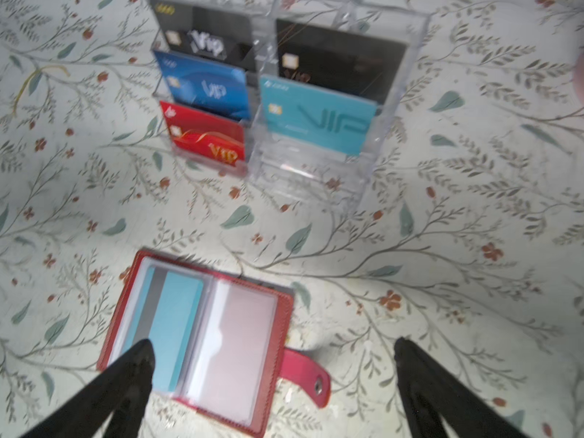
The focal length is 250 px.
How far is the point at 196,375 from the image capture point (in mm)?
203

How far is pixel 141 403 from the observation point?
8.3 centimetres

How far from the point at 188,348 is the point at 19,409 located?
0.579 ft

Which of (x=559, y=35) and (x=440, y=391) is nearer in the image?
(x=440, y=391)

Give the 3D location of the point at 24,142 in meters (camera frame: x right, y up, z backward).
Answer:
(-0.325, 0.088, -0.274)

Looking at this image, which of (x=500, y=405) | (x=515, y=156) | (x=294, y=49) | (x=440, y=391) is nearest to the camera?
(x=440, y=391)

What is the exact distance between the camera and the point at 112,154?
26.1 centimetres

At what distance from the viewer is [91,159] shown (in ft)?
0.860

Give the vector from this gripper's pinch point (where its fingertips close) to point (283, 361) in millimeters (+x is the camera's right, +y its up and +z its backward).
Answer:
(-1, -62, -110)

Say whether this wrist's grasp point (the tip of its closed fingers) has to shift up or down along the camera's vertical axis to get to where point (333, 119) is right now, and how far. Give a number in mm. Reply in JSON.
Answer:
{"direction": "up", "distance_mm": 118}

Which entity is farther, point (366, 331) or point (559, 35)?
point (559, 35)

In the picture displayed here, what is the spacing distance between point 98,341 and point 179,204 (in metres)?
0.142

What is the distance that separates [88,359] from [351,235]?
266mm

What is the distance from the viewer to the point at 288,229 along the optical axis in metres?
0.230

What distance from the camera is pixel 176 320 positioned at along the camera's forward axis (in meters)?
0.208

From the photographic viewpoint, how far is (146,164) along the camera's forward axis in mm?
255

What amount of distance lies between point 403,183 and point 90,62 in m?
0.394

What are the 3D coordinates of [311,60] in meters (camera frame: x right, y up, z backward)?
(0.013, 0.106, -0.174)

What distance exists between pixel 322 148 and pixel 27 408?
0.350 meters

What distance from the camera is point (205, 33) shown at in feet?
0.596

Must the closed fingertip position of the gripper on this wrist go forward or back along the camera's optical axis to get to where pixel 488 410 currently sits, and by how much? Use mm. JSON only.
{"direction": "back", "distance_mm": 31}

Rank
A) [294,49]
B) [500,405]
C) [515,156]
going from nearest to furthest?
[294,49] → [500,405] → [515,156]

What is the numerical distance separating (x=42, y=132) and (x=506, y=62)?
1.676 ft

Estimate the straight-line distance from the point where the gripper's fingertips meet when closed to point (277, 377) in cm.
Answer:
12.7

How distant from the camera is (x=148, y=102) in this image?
272 mm

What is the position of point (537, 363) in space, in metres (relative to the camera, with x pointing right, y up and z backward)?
(0.181, -0.100, -0.196)
